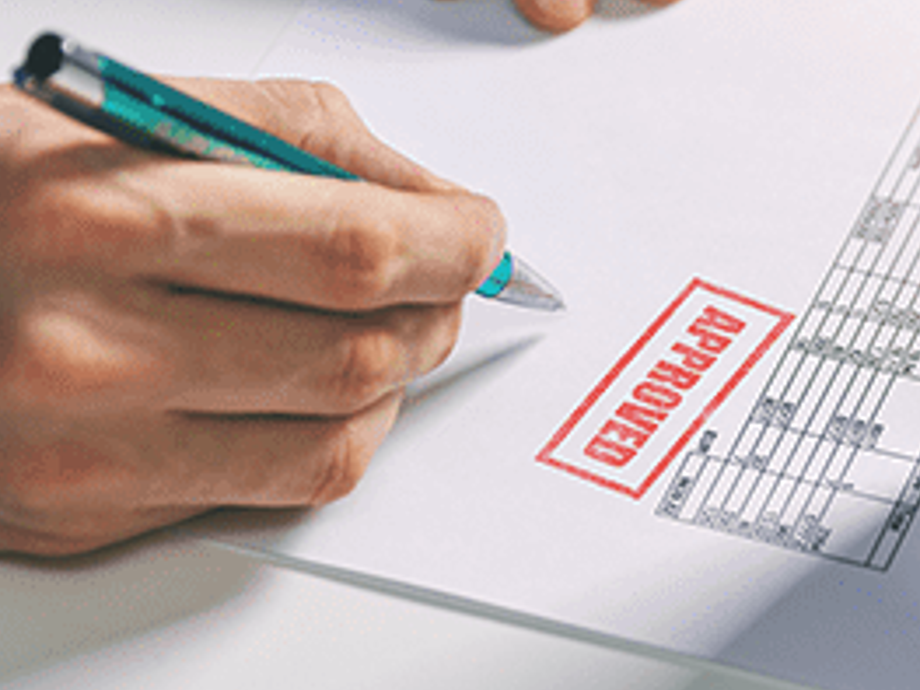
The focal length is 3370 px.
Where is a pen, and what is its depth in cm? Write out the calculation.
Position in the image: (201, 134)
Endpoints: (26, 50), (557, 295)
Apparent span = √((557 - 26)² + (295 - 50)²) = 585 px
Real span ≈ 9.5 cm
Distance = focal length × real span / apparent span = 3370 × 9.5 / 585 = 54.7 cm
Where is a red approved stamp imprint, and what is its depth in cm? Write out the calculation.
Position in the image: (666, 390)
Endpoints: (575, 474), (753, 299)
Apparent span = √((753 - 575)² + (474 - 299)²) = 250 px
Real span ≈ 4.3 cm
Distance = focal length × real span / apparent span = 3370 × 4.3 / 250 = 58.0 cm
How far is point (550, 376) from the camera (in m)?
0.584
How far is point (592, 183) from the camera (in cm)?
62.3
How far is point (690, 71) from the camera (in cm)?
64.9
